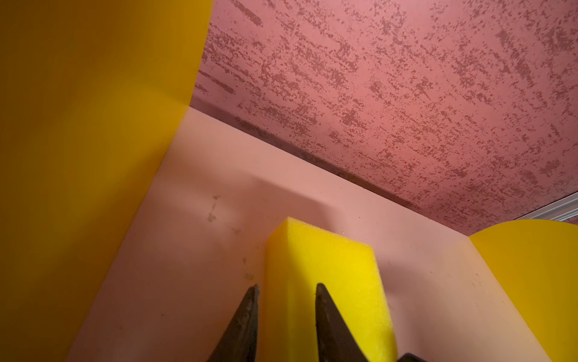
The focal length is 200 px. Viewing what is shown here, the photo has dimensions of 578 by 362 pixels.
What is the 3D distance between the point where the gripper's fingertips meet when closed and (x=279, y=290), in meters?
0.008

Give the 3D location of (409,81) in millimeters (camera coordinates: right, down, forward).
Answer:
(169, -127, 281)

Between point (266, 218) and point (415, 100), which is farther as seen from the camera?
point (415, 100)

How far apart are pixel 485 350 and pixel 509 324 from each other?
0.106m

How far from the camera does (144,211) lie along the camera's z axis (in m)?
0.108

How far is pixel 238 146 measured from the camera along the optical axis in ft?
0.578

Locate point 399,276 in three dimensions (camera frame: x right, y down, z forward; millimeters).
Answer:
(107, 86, 194)

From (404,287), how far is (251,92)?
281 millimetres

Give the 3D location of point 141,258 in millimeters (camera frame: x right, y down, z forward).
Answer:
(-68, 35, 96)

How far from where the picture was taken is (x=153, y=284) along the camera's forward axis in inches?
3.64

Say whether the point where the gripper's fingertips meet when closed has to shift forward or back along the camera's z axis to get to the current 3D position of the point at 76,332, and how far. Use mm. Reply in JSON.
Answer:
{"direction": "back", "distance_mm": 23}

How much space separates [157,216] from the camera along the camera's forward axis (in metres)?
0.110

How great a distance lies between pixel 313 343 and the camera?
86mm

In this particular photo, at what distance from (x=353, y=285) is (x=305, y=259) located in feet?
0.113

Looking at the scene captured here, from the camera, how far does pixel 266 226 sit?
5.67 inches

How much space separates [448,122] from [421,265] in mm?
231

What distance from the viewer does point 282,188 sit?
17.6 cm

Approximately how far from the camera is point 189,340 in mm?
88

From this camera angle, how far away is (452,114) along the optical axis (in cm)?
31.8

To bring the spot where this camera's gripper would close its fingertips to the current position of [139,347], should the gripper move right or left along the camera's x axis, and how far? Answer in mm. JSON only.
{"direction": "left", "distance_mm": 57}

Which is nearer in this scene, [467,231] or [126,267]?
[126,267]

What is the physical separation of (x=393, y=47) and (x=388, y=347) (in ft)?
0.941

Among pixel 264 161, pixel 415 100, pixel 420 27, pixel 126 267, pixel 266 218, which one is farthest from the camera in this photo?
pixel 415 100

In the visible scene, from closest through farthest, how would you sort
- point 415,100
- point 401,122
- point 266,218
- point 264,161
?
point 266,218, point 264,161, point 415,100, point 401,122

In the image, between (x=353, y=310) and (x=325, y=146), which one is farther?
(x=325, y=146)

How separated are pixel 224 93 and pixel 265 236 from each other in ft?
0.737

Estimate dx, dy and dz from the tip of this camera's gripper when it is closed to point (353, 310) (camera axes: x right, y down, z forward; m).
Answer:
(0.036, 0.014, 0.014)
